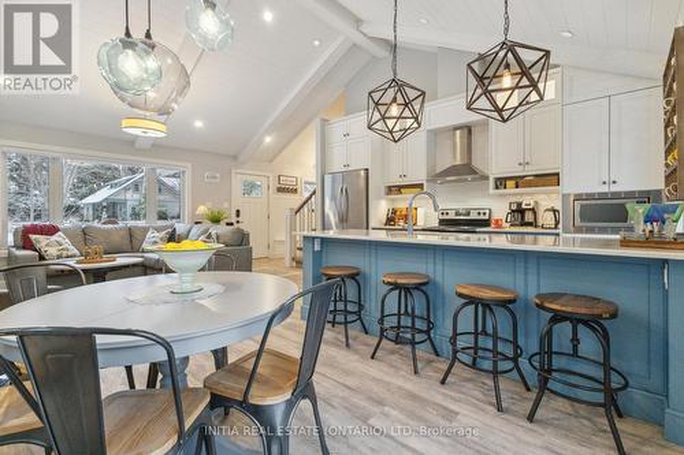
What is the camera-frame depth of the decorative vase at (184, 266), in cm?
149.4
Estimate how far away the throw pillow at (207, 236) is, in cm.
542.2
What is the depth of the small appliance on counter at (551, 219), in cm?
414.1
